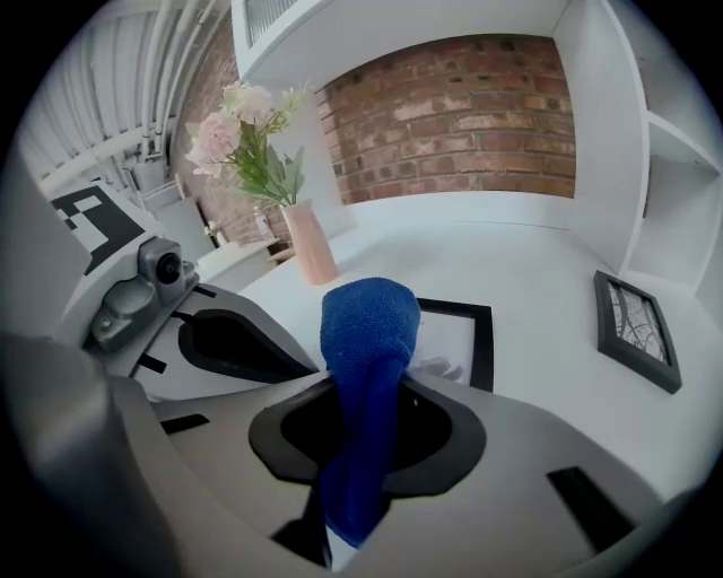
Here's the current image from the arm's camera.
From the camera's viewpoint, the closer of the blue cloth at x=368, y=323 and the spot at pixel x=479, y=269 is the blue cloth at x=368, y=323.
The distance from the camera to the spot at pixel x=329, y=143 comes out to 517 millimeters.
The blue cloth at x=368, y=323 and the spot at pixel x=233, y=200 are 1537 millimeters apart.
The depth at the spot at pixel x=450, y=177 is 427 millimeters.
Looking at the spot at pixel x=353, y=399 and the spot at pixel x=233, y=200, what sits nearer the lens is the spot at pixel x=353, y=399.
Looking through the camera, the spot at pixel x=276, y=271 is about 387 millimeters away.
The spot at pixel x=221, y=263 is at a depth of 784 millimeters.
